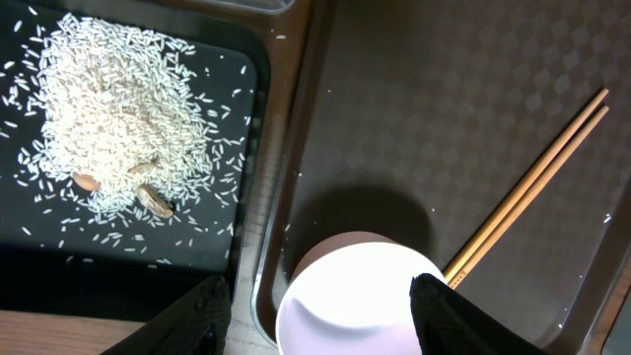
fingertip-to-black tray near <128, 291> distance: 7 inches
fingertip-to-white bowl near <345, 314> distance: 7 inches
